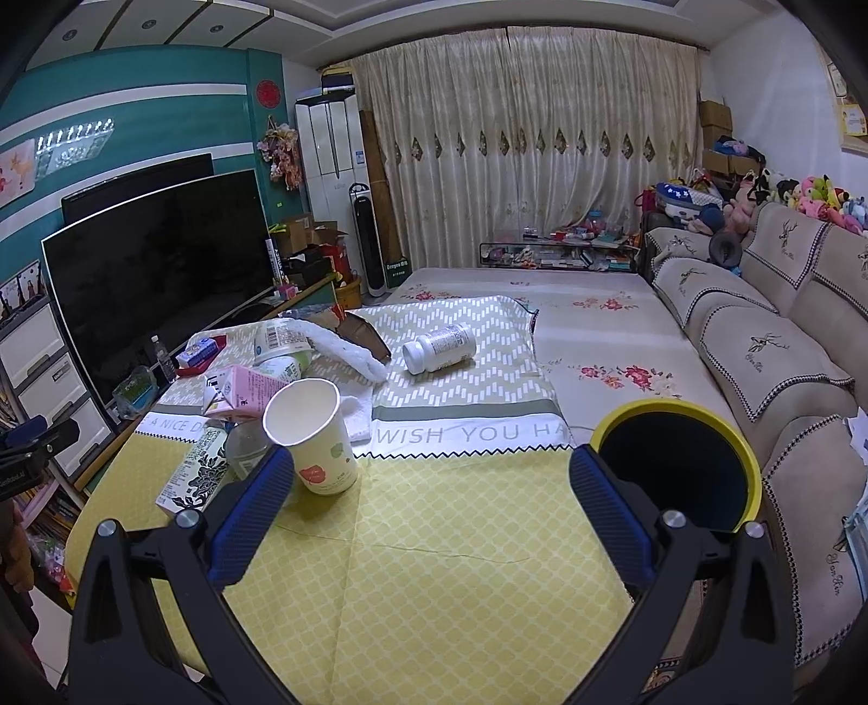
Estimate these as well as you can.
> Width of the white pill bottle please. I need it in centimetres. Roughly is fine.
5
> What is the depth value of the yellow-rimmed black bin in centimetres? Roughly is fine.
36
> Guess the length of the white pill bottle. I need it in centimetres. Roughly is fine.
9
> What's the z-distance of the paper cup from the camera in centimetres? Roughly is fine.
22
